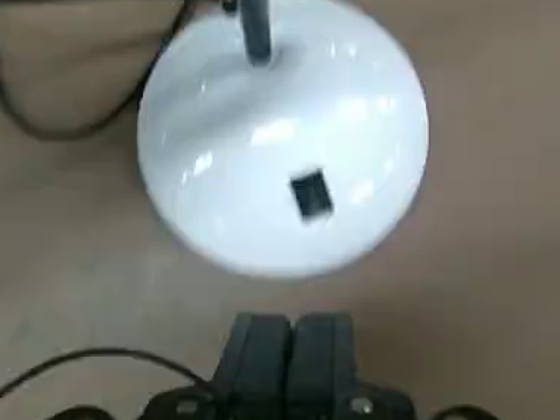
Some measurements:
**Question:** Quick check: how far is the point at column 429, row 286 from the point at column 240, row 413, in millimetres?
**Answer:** Best guess: 178 mm.

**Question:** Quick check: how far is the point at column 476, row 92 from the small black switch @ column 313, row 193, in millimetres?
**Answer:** Best guess: 105 mm.

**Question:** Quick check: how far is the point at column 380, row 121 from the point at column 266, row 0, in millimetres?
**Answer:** Best guess: 93 mm.

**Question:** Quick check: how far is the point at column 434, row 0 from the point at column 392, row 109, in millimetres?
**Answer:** Best guess: 68 mm.

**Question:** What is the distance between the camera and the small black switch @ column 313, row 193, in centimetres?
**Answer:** Roughly 24.7 cm.

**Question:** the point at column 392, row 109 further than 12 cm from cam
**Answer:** yes

